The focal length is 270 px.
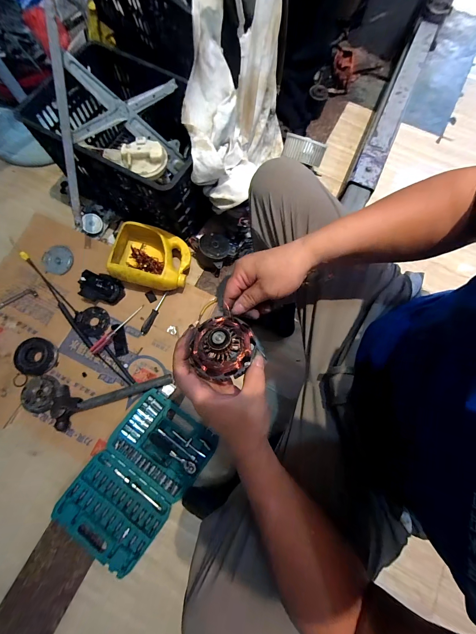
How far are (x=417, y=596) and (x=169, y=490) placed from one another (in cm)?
65.8

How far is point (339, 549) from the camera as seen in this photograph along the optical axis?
0.308 meters

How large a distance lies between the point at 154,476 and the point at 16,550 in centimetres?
44.4

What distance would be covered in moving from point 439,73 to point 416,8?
0.278 meters

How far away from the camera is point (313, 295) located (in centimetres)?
45.7

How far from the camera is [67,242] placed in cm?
88.9

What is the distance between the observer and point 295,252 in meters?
0.318

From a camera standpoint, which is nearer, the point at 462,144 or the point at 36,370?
the point at 36,370

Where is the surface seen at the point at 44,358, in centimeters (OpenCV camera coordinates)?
(-59.1, 12.7, 80.9)

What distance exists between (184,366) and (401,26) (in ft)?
5.455

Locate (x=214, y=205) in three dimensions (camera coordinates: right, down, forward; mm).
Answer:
(-69, -332, 790)

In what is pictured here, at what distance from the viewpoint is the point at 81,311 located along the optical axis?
0.836 meters

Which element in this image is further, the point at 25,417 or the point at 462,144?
the point at 462,144

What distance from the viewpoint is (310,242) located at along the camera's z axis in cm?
31.8

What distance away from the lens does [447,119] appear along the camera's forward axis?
112.7 cm

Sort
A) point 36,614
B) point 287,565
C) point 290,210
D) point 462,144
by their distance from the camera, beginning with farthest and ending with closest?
point 462,144, point 36,614, point 290,210, point 287,565

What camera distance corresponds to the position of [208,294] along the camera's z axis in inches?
34.11

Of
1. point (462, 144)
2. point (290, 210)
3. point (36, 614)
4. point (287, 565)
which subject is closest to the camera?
point (287, 565)

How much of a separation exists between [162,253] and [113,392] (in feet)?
1.506

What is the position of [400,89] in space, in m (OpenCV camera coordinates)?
(0.587, -0.823, 0.957)

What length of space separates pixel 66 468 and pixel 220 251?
76.5 cm

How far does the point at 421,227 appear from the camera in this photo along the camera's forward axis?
0.308 meters
